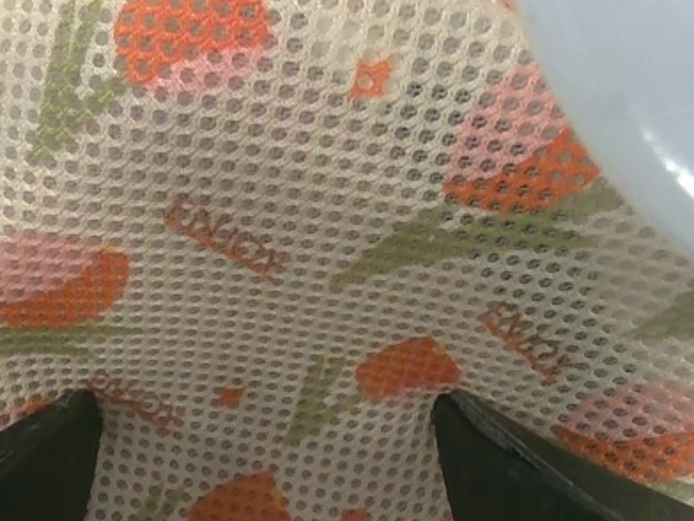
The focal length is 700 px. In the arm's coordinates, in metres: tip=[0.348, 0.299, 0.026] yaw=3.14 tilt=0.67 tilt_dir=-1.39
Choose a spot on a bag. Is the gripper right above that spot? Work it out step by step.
Bag: pixel (232, 165)
Spot straight below the gripper: (262, 406)
Gap right in the image ≈ 0.000 m
Gap up in the image ≈ 0.050 m
Image right, in the arm's axes = (cos(yaw), sin(yaw)) = (cos(3.14), sin(3.14)) = (-1.000, 0.002)
Image up, in the arm's axes = (-sin(yaw), cos(yaw)) = (-0.002, -1.000)
Move = gap right × image right + gap up × image up = 0.000 × (-1.000, 0.002) + 0.050 × (-0.002, -1.000) = (0.000, -0.050) m
Goal = tip + move = (0.348, 0.299) + (0.000, -0.050) = (0.348, 0.249) m
Length of the move = √(0.000² + (-0.050)²) = 0.050 m
Lined up (within 0.02 m)? 0.050 ≥ 0.02, so no
